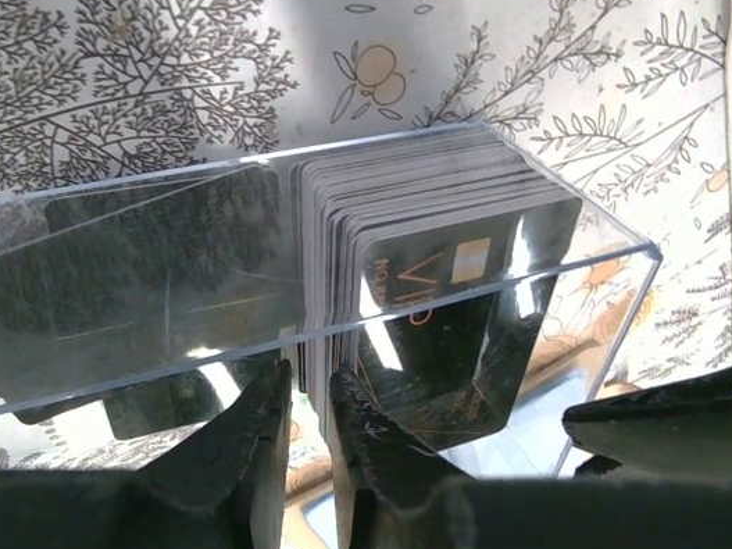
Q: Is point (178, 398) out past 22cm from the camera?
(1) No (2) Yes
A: 1
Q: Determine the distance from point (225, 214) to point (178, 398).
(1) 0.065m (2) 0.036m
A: 1
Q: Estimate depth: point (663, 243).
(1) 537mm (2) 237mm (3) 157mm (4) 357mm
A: 2
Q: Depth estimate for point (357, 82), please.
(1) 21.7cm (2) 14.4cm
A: 2
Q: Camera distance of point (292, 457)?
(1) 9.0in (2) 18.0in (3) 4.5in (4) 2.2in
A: 1
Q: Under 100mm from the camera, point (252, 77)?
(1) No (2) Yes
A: 1
